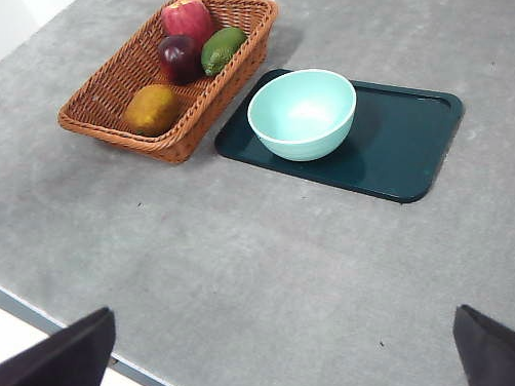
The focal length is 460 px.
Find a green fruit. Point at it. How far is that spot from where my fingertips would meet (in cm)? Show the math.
Where the fingertips would meet: pixel (287, 321), depth ~ 12.3 cm
Green fruit: pixel (220, 47), depth ~ 61.1 cm
Ahead = object depth - fingertip depth = 61.1 - 12.3 = 48.8 cm
Right of the fingertips ~ -8.5 cm
Down from the fingertips ~ -24.4 cm
Total distance = sqrt(ahead**2 + right**2 + down**2) = sqrt(48.8**2 + (-8.5)**2 + (-24.4)**2) = 55.2 cm
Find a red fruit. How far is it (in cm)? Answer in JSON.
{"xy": [186, 16], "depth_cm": 64.9}
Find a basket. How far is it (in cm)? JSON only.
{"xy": [92, 113], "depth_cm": 61.8}
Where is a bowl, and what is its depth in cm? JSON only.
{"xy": [302, 113], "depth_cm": 55.4}
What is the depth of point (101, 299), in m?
0.48
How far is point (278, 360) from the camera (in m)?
0.40
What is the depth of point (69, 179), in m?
0.60
